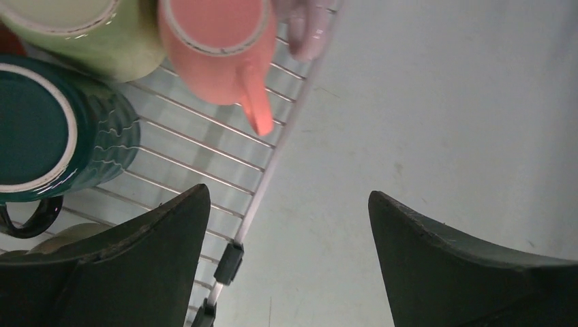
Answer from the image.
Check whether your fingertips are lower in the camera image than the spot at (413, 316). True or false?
false
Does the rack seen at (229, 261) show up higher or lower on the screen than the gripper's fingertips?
lower
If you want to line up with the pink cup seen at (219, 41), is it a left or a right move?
left
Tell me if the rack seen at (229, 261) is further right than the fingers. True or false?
false
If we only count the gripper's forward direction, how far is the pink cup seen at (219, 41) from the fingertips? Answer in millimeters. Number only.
73
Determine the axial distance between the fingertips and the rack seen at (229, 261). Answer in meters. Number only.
0.007
